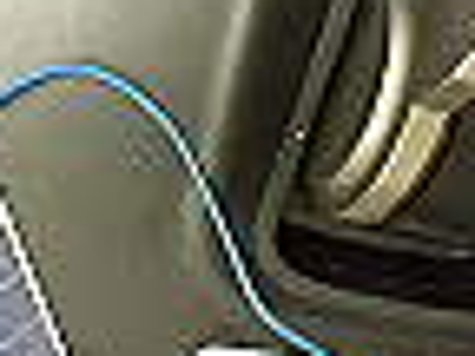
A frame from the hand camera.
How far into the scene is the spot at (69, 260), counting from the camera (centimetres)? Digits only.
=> 30.3
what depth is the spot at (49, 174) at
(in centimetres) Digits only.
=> 28.9
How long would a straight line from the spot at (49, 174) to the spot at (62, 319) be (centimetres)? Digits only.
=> 7.6
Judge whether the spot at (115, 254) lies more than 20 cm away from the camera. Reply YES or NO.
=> YES.
